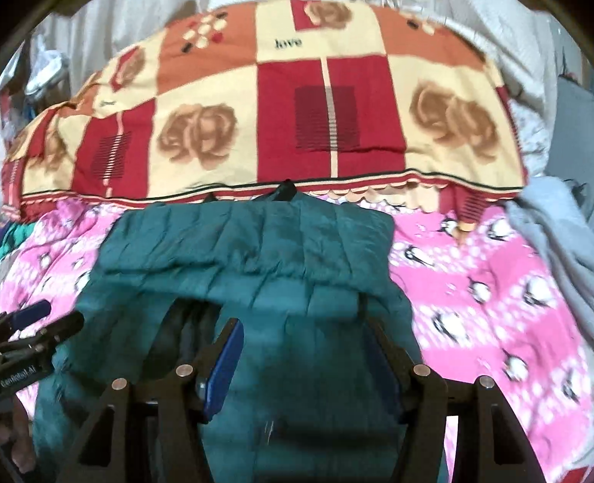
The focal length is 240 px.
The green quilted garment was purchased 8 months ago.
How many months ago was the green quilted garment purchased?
The green quilted garment was purchased 8 months ago.
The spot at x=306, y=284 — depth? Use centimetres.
23.0 cm.
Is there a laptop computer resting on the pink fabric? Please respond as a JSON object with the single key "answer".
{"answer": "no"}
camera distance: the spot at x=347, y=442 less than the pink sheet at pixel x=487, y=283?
Yes.
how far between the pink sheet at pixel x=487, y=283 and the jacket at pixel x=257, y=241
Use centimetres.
34.7 cm.
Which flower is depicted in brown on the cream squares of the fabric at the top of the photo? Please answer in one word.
Rose
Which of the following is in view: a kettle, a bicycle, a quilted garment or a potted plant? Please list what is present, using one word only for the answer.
Garment
